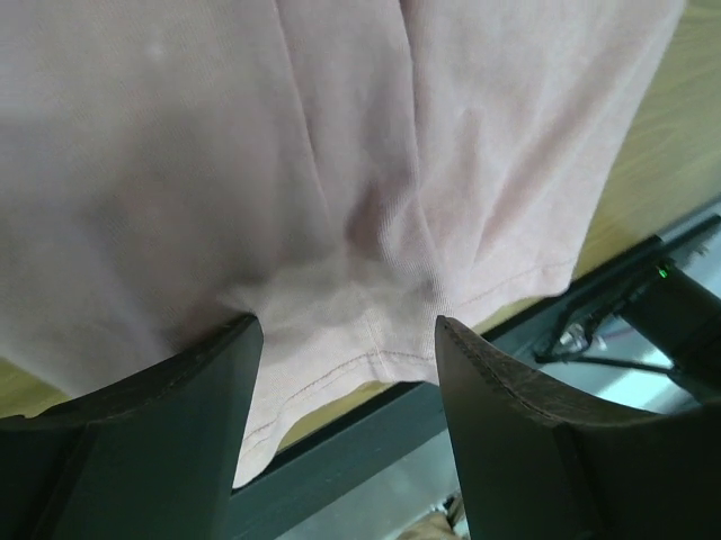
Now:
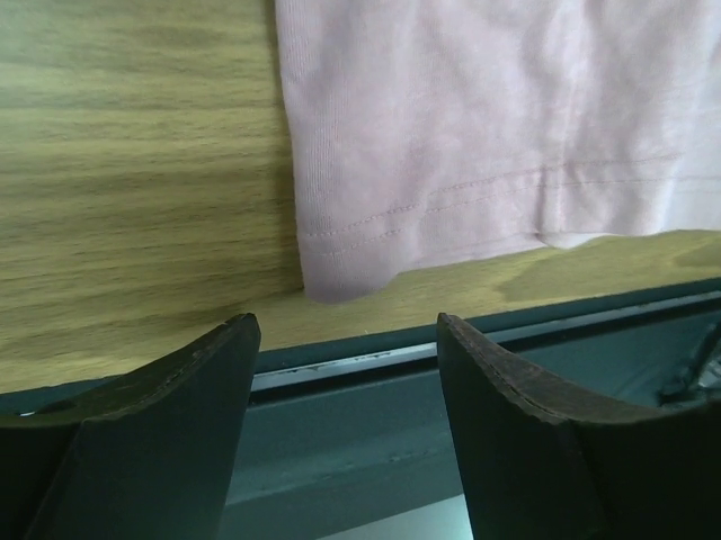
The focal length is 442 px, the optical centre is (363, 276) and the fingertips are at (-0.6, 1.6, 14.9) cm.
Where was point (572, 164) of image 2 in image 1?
[386, 352]
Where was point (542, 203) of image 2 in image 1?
[373, 370]
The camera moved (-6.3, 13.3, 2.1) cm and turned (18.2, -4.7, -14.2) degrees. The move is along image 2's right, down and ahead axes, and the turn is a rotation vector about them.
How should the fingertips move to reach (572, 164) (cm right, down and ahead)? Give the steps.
Same point in image 1: (386, 352)
Lens distortion: small
With the camera's turn undone = (386, 352) rotated by (-18.2, 4.7, 14.2) degrees = (387, 519)
Disparity in y = 519 - 164 = 355 px
Pixels from centre = 519 - 276 = 243 px
Depth = (focal length · move down - pixels from centre · move ahead) / disparity = (442 · 13.3 - 243 · 2.1) / 355 = (5878.6 - 510.3) / 355 = 5368.3 / 355 = 15.1 cm
Right of the camera = (x - centre x) · depth / focal length = (572 - 363) · 15.1 / 442 = 7.1 cm
Down from the camera = (y - centre y) · depth / focal length = (164 - 276) · 15.1 / 442 = -3.8 cm
From the fingertips = (right, down, depth) - fingertips = (7.1, -3.8, 15.1) - (-0.6, 1.6, 14.9) = (7.7, -5.4, 0.2) cm
If I closed now, would that point be between the fingertips? no
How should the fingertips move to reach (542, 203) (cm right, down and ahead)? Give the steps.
Same point in image 1: (373, 370)
Lens distortion: small
With the camera's turn undone = (373, 370) rotated by (-18.2, 4.7, 14.2) degrees = (367, 537)
Disparity in y = 537 - 203 = 334 px
Pixels from centre = 537 - 276 = 261 px
Depth = (focal length · move down - pixels from centre · move ahead) / disparity = (442 · 13.3 - 261 · 2.1) / 334 = (5878.6 - 548.1) / 334 = 5330.5 / 334 = 16.0 cm
Right of the camera = (x - centre x) · depth / focal length = (542 - 363) · 16.0 / 442 = 6.5 cm
Down from the camera = (y - centre y) · depth / focal length = (203 - 276) · 16.0 / 442 = -2.6 cm
From the fingertips = (right, down, depth) - fingertips = (6.5, -2.6, 16.0) - (-0.6, 1.6, 14.9) = (7.1, -4.2, 1.1) cm
If I closed now, would that point be between the fingertips? no
